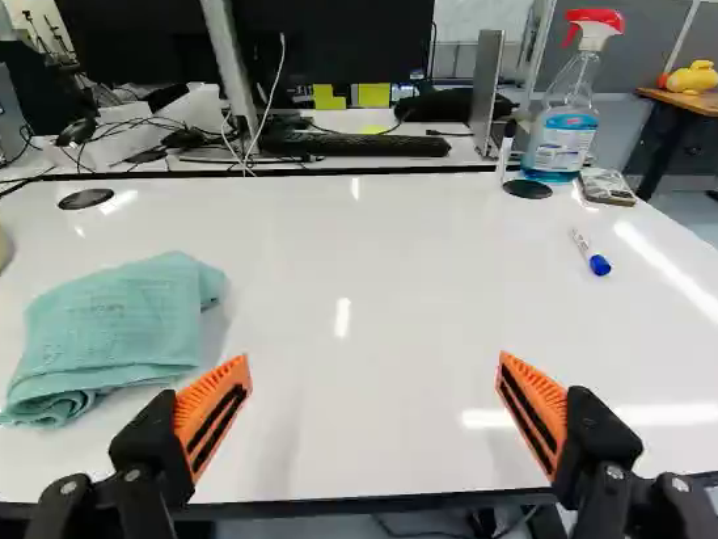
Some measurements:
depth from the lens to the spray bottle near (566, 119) That's 56.9 cm.
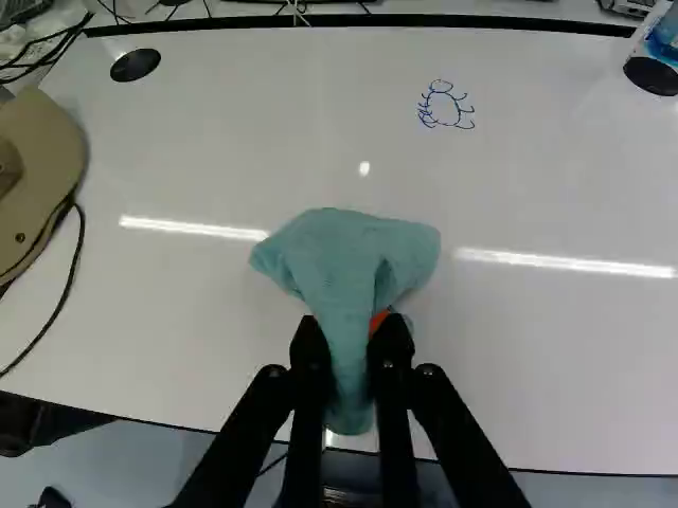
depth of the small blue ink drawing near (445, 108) That's 34.6 cm.
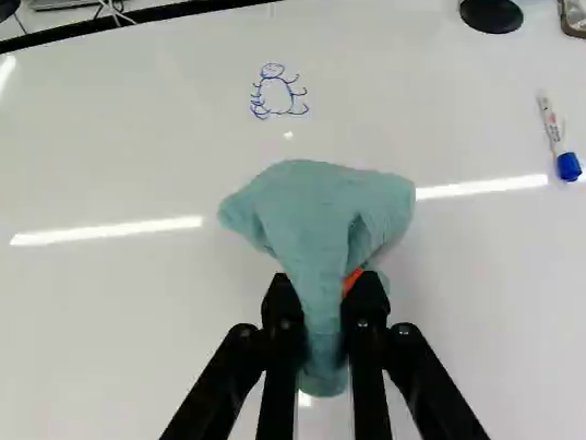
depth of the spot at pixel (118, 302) That's 27.0 cm.
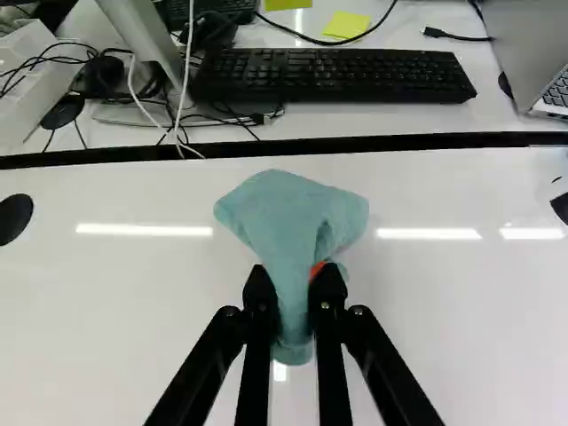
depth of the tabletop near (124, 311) That's 24.9 cm.
